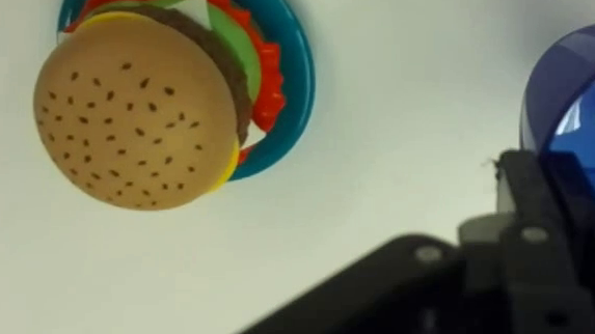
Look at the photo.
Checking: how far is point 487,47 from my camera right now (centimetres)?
26.8 cm
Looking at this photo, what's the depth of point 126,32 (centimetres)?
23.5 cm
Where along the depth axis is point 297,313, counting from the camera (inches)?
4.3 in
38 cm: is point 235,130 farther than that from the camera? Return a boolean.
false
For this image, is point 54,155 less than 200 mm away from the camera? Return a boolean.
false
